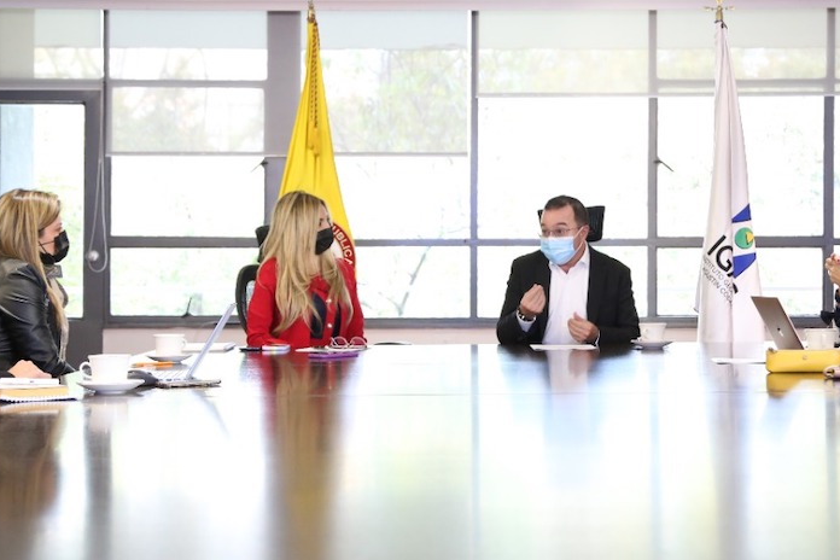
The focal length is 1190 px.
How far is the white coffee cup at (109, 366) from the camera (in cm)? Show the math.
Edge pixels: (83, 367), (131, 367)
Real span ≈ 10.8 cm
Span in the image = 131 - 83 = 48 px
Depth = focal length × real span / span in the image = 1190 × 10.8 / 48 = 267.8 cm
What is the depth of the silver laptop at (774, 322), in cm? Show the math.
Edge pixels: (752, 296), (802, 349)
Real span ≈ 19.7 cm
Span in the image = √((802 - 752)² + (349 - 296)²) = 73 px
Depth = focal length × real span / span in the image = 1190 × 19.7 / 73 = 321.1 cm
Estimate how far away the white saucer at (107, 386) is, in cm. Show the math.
Edge pixels: (78, 382), (143, 383)
Real span ≈ 14.4 cm
Span in the image = √((143 - 78)² + (383 - 382)²) = 65 px
Depth = focal length × real span / span in the image = 1190 × 14.4 / 65 = 263.6 cm
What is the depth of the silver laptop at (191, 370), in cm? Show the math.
Edge pixels: (129, 377), (235, 305)
Real span ≈ 30.7 cm
Span in the image = √((235 - 129)² + (377 - 305)²) = 128 px
Depth = focal length × real span / span in the image = 1190 × 30.7 / 128 = 285.4 cm
